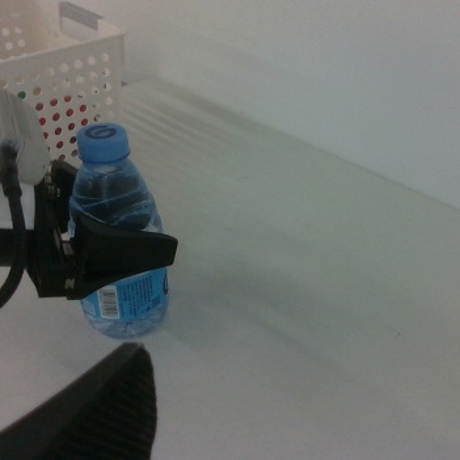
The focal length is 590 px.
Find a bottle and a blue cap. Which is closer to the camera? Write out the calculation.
Bottle: pixel (123, 308), depth ≈ 44.1 cm
Blue cap: pixel (102, 136), depth ≈ 38.8 cm
Compare the depths: 38.8 < 44.1
Closer: blue cap
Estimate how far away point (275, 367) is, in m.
0.454
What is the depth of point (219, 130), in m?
0.753
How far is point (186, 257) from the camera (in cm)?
54.7
